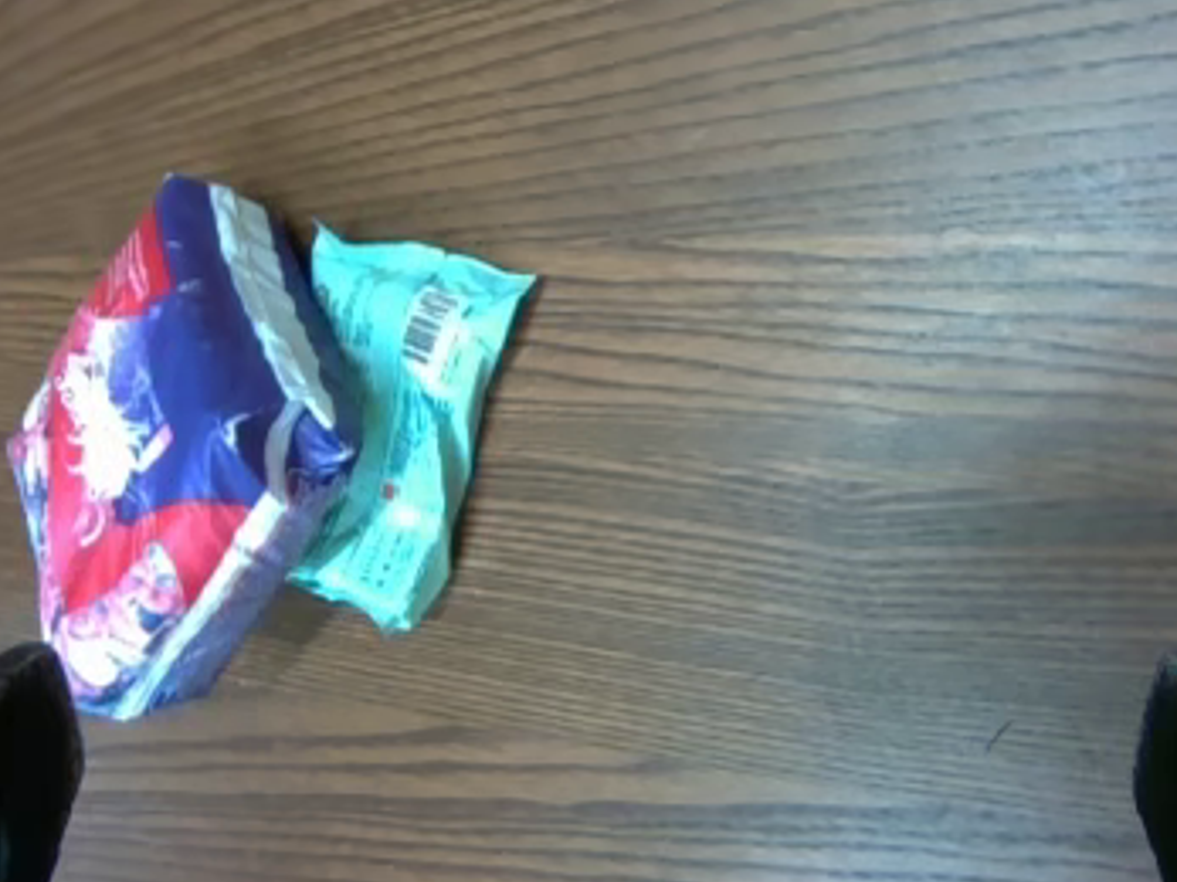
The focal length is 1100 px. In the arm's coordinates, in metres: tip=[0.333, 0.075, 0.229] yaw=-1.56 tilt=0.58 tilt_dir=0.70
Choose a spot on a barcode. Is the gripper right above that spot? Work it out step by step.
Barcode: pixel (432, 327)
Where the gripper would land: (926, 436)
Error right in the picture ≈ -0.153 m
Error up in the picture ≈ 0.030 m
Picture right, in the arm's axes = (cos(yaw), sin(yaw)) = (cos(-1.56), sin(-1.56)) = (0.011, -1.000)
Picture up, in the arm's axes = (-sin(yaw), cos(yaw)) = (1.000, 0.011)
Move = error right · picture right + error up · picture up = -0.153 · (0.011, -1.000) + 0.030 · (1.000, 0.011) = (0.028, 0.153) m
Target = tip + move = (0.333, 0.075) + (0.028, 0.153) = (0.361, 0.228) m
Length of the move = √(0.028² + 0.153²) = 0.156 m
Lined up (within 0.02 m)? 0.156 ≥ 0.02, so no
